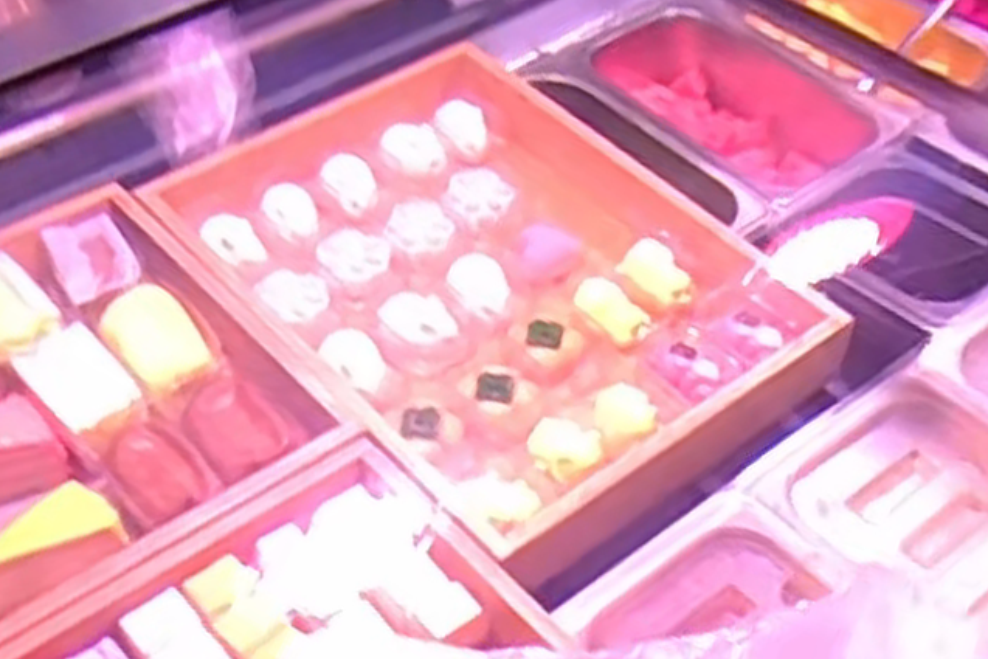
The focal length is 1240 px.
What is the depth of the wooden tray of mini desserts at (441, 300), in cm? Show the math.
Endpoints: (137, 191), (849, 333)
Real size ≈ 49.4 cm
Apparent size = √((849 - 137)² + (333 - 191)²) = 726 px
Distance = focal length × real size / apparent size = 1240 × 49.4 / 726 = 84.4 cm
